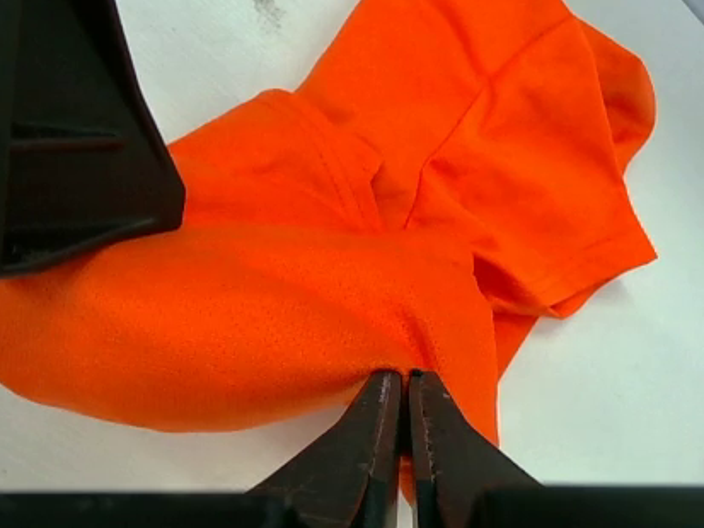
Between pixel [626, 145] and pixel [173, 259], the one more in the foreground is pixel [173, 259].
Between pixel [24, 522] and pixel [662, 203], the one more in the foreground is pixel [24, 522].
Between pixel [205, 464] and pixel [33, 304], the one more in the foreground is pixel [33, 304].
Pixel [190, 469] appears at a camera distance of 25.4 cm.
distance from pixel [173, 259] to pixel [24, 522] is roughly 12.9 cm
From pixel [205, 464] to pixel [33, 304] it is 12.9 cm.
